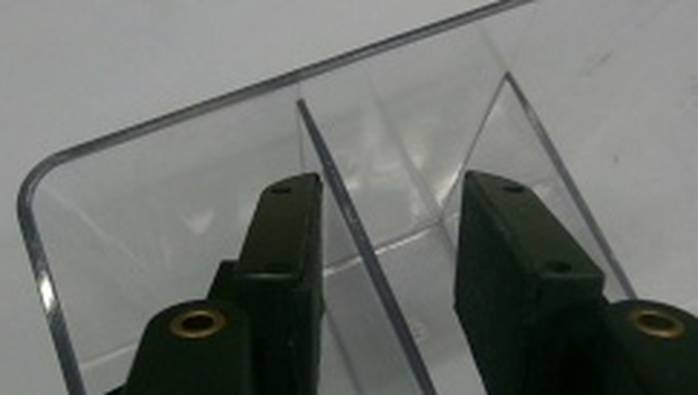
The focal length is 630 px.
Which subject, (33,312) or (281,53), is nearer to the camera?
(33,312)

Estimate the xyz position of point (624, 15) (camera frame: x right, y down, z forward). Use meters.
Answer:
(0.100, -0.065, 0.232)

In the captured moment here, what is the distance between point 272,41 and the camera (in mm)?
224

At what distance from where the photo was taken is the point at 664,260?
7.69 inches

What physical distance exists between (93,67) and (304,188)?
0.138m

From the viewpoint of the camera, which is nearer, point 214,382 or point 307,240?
point 214,382

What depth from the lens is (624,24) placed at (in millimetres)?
230

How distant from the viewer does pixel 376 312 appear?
0.186 meters

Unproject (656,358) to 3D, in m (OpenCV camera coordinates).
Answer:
(0.033, 0.017, 0.065)

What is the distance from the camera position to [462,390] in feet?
0.583

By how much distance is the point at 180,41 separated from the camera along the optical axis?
0.731 feet

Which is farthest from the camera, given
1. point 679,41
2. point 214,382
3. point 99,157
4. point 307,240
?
point 679,41

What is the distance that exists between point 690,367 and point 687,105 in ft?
0.593

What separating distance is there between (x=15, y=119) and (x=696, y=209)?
22.7cm

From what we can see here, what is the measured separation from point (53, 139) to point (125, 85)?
30 millimetres

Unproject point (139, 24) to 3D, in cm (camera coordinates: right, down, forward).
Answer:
(-7.4, -6.1, 22.5)

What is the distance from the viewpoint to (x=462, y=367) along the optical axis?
18.0cm

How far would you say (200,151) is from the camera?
0.207 meters

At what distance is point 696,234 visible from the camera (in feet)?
0.654

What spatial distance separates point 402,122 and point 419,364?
0.081 metres

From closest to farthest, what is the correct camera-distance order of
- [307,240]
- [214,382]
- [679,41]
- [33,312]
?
[214,382] → [307,240] → [33,312] → [679,41]

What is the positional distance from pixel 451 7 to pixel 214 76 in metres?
0.088

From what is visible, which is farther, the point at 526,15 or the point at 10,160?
the point at 526,15
